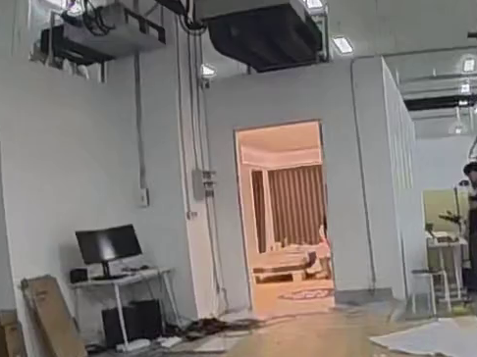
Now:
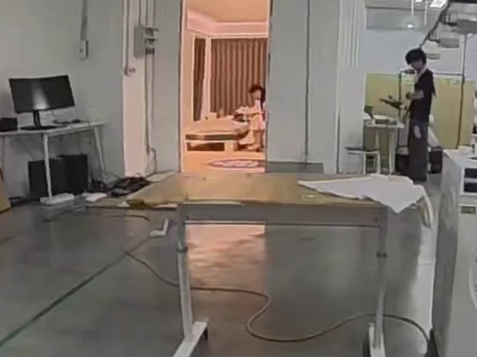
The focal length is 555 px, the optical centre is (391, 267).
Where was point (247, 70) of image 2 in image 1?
[306, 196]
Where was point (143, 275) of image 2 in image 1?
out of view
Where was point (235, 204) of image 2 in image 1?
out of view
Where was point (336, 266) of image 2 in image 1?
out of view
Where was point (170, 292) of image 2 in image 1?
out of view
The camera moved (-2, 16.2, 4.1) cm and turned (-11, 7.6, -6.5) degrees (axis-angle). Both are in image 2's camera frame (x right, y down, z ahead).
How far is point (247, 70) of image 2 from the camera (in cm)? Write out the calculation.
Match in image 1: (306, 196)
Lens distortion: too large to triangulate
Depth by eye ≈ 663.5 cm
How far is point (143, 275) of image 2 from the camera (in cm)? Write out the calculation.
Match in image 1: out of view, so can't triangulate
Depth by eye ≈ 315.4 cm
